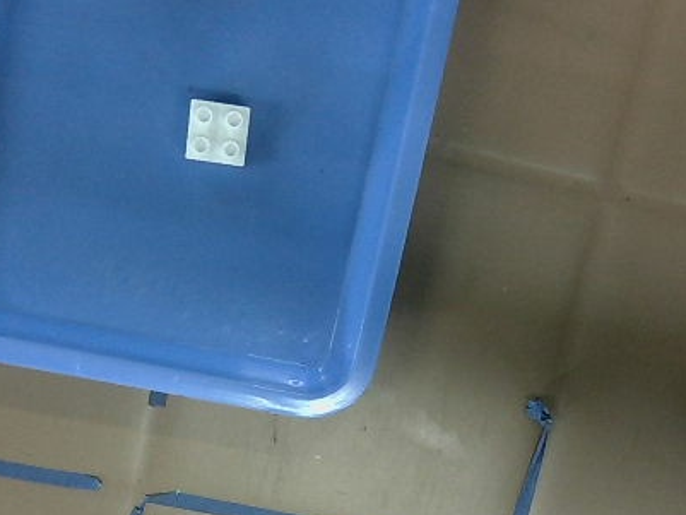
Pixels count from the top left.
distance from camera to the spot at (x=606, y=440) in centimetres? The spot at (x=606, y=440) sits about 49.7 centimeters away.
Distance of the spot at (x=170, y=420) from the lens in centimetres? It's roughly 46.9 centimeters from the lens.
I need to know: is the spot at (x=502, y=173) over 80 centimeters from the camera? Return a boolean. False
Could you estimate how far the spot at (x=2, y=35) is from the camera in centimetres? It's roughly 43.6 centimeters from the lens.
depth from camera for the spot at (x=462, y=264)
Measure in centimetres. It's roughly 47.5 centimeters from the lens.
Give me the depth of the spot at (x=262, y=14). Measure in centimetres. Depth: 44.8 centimeters.
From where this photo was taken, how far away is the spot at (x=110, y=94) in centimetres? 44.5 centimeters from the camera.
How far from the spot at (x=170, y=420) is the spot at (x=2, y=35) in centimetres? Close to 23.3 centimeters.
